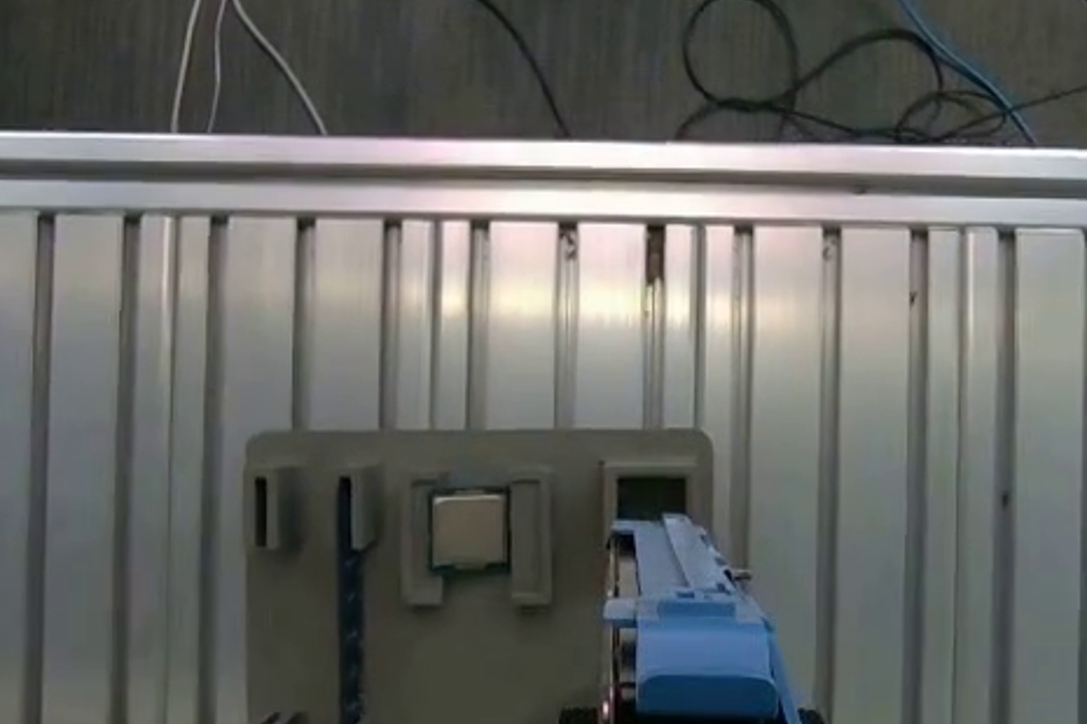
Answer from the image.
What's the grasp width for the square processor chip at column 468, row 528?
Options: 3.2 centimetres | 1.8 centimetres | 10.3 centimetres | 5.8 centimetres
Answer: 3.2 centimetres
i need the depth for the grey holder tray at column 478, row 463
Options: 41.0 centimetres | 84.0 centimetres
Answer: 41.0 centimetres
How far is the slatted aluminium table at column 1050, row 528 located from the square processor chip at column 468, row 528?
Options: 13.8 centimetres | 7.3 centimetres | 26.1 centimetres
Answer: 26.1 centimetres
